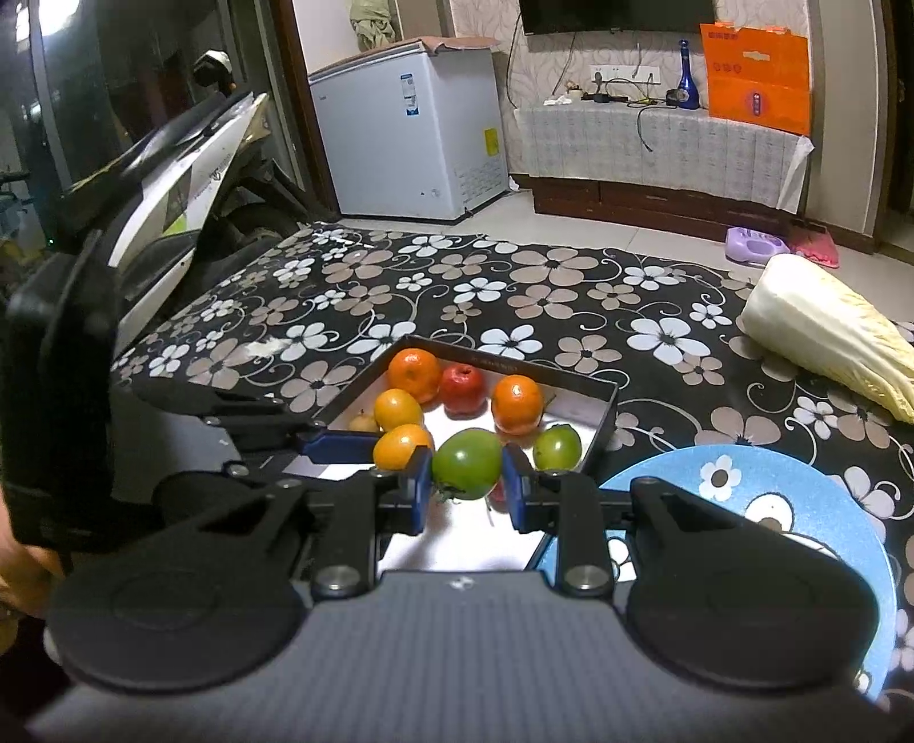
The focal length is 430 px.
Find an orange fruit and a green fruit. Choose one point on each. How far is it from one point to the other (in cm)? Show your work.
Orange fruit: pixel (414, 370), depth ~ 31.0 cm
Green fruit: pixel (468, 460), depth ~ 13.9 cm
Gap across the image ~ 4.4 cm
Depth gap = 31.0 - 13.9 = 17.1 cm
Total distance = sqrt(gap across the image**2 + depth gap**2) = sqrt(4.4**2 + 17.1**2) = 17.7 cm
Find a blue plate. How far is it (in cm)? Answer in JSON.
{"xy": [763, 486], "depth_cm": 19.6}
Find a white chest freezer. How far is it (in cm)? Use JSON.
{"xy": [411, 119], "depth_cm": 167.4}
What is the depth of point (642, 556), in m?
0.069
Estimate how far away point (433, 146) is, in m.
1.715
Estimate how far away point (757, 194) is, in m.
1.242
